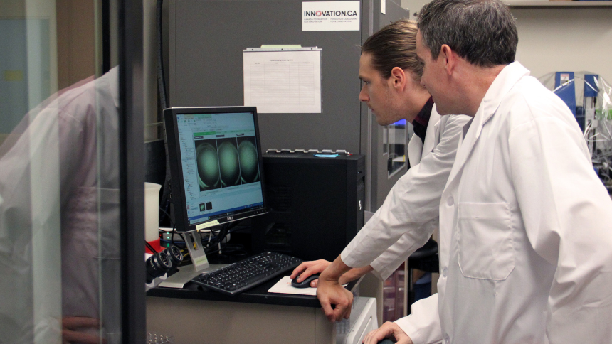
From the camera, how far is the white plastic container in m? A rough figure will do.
about 2.7m
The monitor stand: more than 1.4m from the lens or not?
yep
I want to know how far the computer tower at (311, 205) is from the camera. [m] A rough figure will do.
about 2.7m
